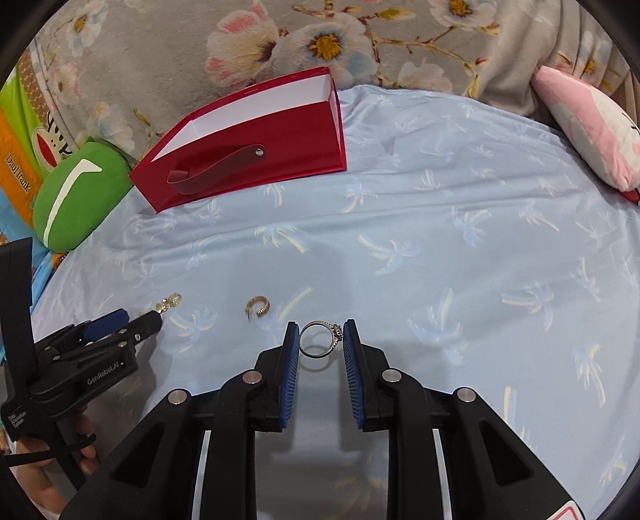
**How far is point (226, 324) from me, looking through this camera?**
approximately 173 millimetres

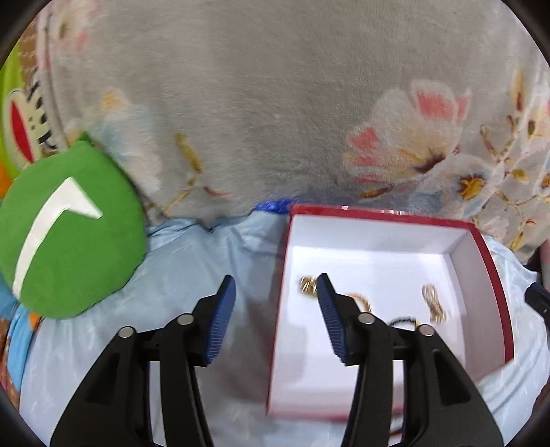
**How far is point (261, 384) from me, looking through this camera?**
approximately 197 millimetres

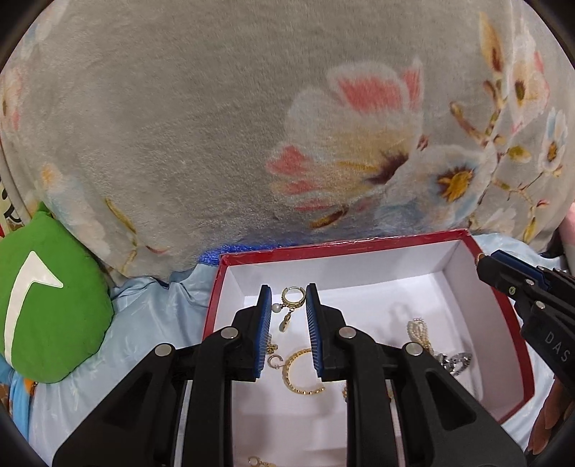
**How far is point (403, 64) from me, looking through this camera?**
approximately 140 millimetres

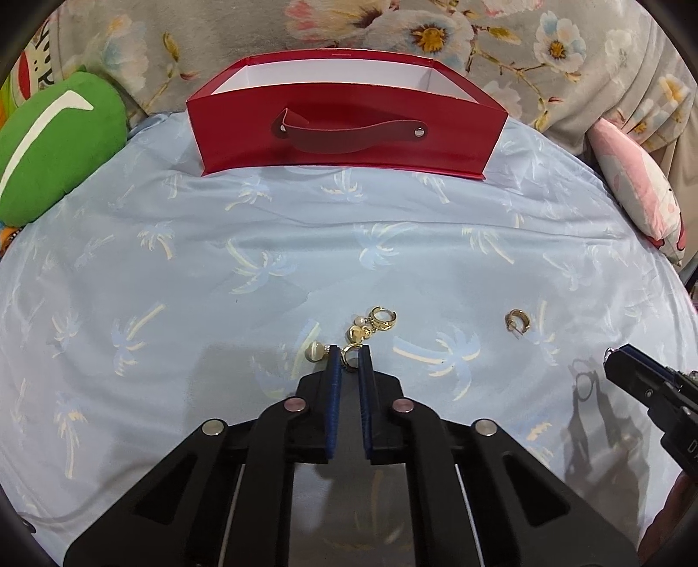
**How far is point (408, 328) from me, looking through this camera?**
approximately 144 millimetres

